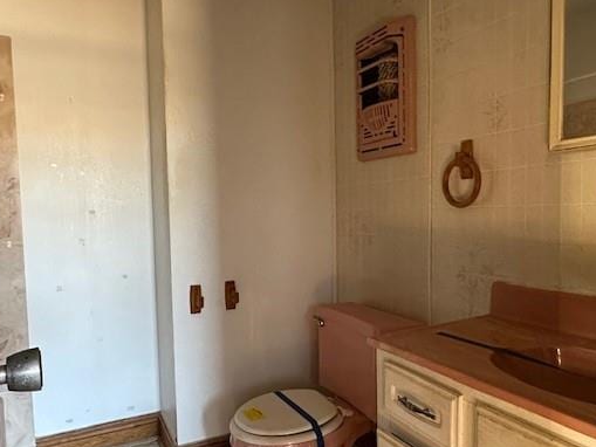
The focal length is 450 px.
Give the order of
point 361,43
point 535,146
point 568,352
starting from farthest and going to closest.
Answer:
point 361,43 > point 535,146 > point 568,352

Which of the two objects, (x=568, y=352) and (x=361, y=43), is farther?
(x=361, y=43)

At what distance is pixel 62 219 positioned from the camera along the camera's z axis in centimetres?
213

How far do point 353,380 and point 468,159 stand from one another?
935 millimetres

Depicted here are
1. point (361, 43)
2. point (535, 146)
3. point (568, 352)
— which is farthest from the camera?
point (361, 43)

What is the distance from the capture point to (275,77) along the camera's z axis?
214cm

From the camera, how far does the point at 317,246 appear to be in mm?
2261

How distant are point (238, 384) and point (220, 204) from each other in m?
0.83

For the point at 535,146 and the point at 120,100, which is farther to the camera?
the point at 120,100

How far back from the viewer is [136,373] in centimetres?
229

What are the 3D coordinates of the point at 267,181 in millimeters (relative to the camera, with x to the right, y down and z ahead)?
(-141, -194, 2142)

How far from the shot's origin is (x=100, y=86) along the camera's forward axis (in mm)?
2189

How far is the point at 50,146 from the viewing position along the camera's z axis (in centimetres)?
211

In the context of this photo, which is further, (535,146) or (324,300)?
(324,300)

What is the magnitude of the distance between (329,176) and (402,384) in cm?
137

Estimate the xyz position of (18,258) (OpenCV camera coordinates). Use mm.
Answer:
(-1223, 153, 2040)

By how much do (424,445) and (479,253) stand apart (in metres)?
0.67

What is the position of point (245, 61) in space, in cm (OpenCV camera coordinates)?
(-23, -73, 207)

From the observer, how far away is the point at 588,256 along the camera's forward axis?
3.74 ft

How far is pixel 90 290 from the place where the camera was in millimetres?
2189

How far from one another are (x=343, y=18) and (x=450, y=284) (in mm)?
1350

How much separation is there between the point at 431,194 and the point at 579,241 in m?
0.56

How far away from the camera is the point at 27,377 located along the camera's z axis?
0.71 m
